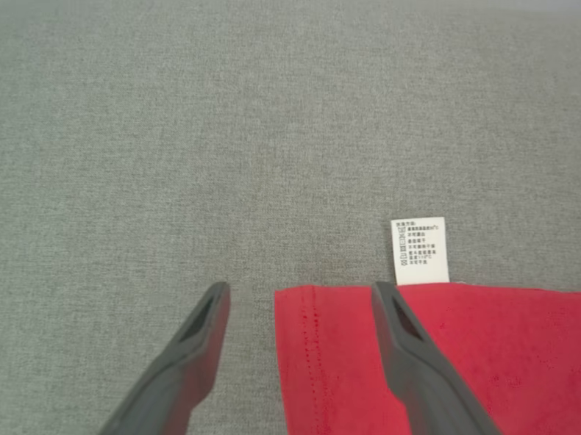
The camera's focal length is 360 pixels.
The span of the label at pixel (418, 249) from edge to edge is 2.6 cm.
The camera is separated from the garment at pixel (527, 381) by 15.0 cm.
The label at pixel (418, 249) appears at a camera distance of 17.1 cm.
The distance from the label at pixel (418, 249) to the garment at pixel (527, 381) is 7.3 cm.
